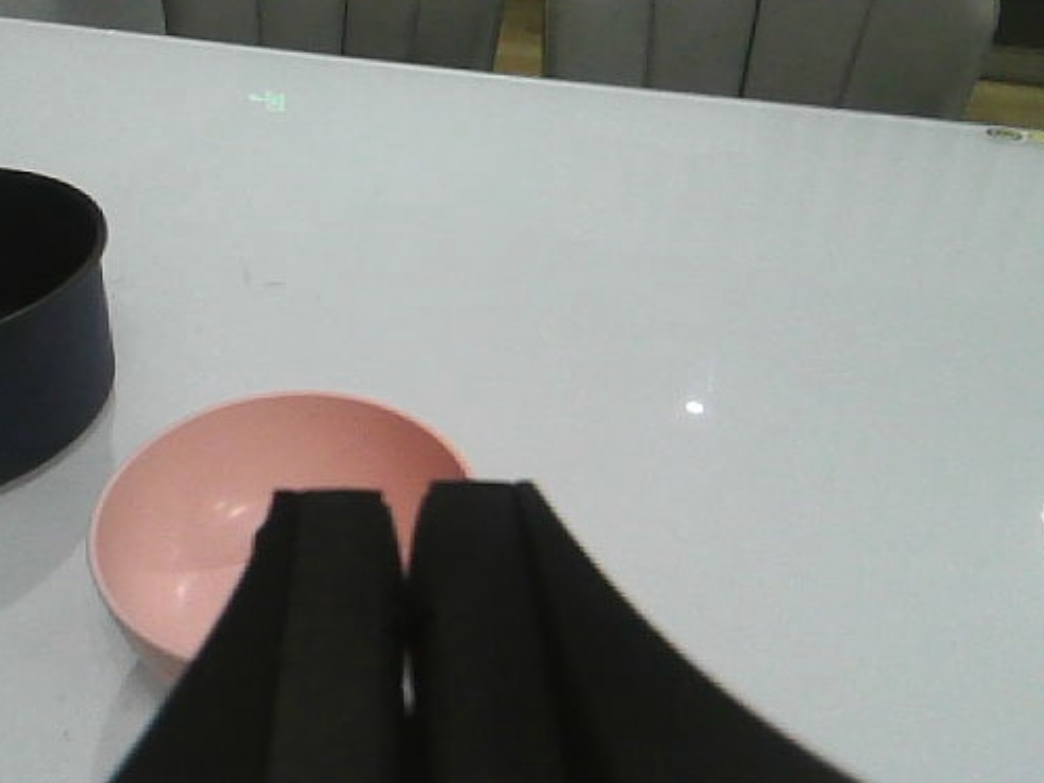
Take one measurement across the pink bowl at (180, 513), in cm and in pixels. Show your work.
Real size ≈ 13.5 cm
Edge pixels: (98, 587), (420, 427)
Apparent size = √((420 − 98)² + (587 − 427)²) = 360 px
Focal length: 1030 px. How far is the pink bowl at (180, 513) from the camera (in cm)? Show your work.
Depth = focal length × real size ÷ apparent size = 1030 × 13.5 ÷ 360 = 38.6 cm
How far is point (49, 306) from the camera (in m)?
0.417
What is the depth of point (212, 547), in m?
0.389
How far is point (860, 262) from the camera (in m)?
0.621
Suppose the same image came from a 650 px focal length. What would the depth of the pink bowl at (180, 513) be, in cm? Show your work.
Depth = focal length × real size ÷ apparent size = 650 × 13.5 ÷ 360 = 24.4 cm
